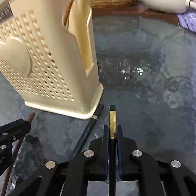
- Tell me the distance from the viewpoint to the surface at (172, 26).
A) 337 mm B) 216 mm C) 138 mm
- A) 337 mm
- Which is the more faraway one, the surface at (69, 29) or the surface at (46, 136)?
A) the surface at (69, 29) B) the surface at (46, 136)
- B) the surface at (46, 136)
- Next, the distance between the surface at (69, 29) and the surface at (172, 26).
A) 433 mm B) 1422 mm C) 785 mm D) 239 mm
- A) 433 mm
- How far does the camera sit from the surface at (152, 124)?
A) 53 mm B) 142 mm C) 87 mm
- B) 142 mm
